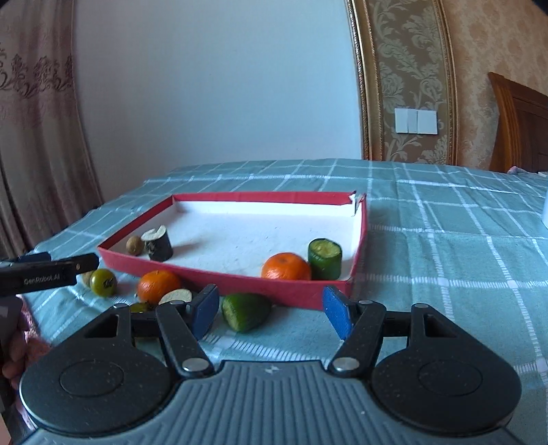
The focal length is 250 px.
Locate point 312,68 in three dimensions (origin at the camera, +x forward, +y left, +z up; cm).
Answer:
(75.9, -14.2, 55.6)

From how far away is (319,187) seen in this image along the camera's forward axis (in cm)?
48.1

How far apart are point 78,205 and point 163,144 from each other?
521mm

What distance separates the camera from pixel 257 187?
0.52 meters

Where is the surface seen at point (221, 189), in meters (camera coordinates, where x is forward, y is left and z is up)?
(0.540, 0.107, 0.083)

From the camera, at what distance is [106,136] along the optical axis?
3.117ft

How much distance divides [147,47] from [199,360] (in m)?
1.17

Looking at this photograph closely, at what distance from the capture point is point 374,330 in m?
0.07

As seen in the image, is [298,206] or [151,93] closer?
[298,206]

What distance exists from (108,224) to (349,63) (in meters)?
0.87

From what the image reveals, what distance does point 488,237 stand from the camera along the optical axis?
9.73 inches

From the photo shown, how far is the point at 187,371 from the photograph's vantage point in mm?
53

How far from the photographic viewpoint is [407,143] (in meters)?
0.78

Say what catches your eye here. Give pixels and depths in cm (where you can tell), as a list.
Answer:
- red box (240, 279): 20.8 cm
- green cucumber chunk (245, 312): 18.5 cm
- pale round slice (176, 296)

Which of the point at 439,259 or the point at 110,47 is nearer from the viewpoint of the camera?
the point at 439,259

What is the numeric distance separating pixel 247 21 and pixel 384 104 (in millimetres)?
577

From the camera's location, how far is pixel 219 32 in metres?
0.74

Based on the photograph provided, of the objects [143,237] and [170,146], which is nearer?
[143,237]
